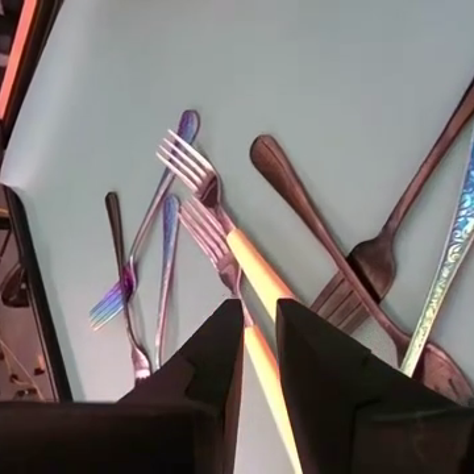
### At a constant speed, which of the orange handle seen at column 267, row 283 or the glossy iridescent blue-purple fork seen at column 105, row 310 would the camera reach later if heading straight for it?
the glossy iridescent blue-purple fork

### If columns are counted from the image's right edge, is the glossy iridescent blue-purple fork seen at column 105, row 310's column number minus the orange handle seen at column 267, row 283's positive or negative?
positive

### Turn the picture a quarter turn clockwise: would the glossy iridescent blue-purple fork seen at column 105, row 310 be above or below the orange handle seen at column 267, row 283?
above

